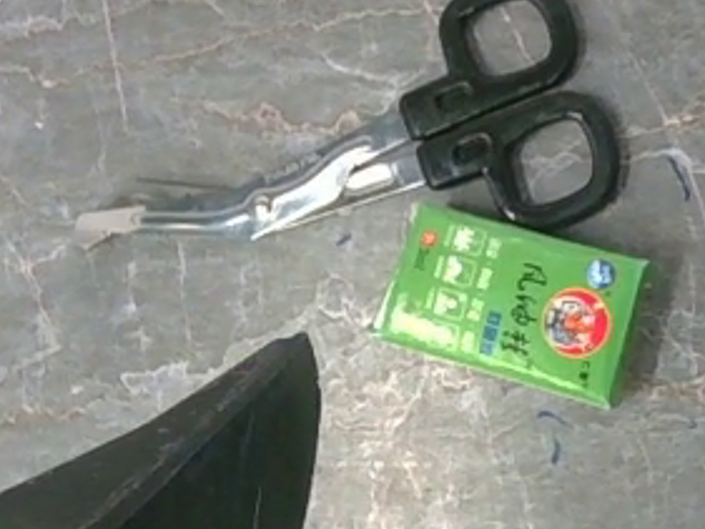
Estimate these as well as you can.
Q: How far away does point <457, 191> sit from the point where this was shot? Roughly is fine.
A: It's about 270mm away.
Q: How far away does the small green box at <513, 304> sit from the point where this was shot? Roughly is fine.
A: It's about 243mm away.
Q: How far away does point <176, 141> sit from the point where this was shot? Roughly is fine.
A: It's about 301mm away.
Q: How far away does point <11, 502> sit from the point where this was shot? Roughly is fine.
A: It's about 97mm away.
